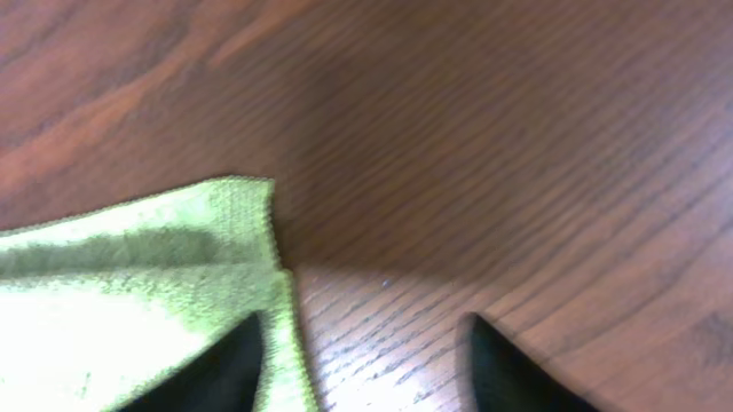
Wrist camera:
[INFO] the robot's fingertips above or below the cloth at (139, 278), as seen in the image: below
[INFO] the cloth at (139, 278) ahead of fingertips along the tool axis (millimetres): 45
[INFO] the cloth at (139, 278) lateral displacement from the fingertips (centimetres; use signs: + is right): -8.7
